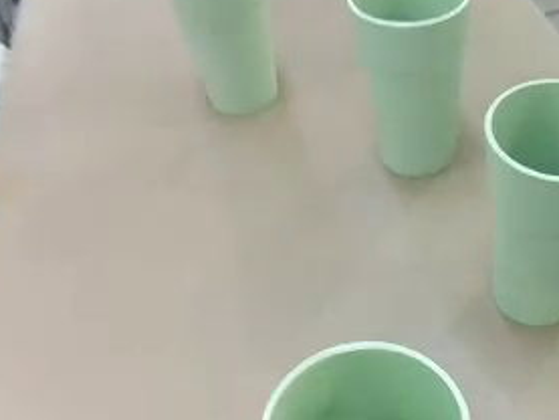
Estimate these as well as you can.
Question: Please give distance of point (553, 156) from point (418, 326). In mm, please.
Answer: 155

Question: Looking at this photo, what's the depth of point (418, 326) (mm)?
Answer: 506

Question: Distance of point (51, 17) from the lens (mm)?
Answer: 911

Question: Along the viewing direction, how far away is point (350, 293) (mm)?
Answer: 537

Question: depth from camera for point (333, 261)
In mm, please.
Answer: 559

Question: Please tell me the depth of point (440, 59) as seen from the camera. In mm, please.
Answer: 501

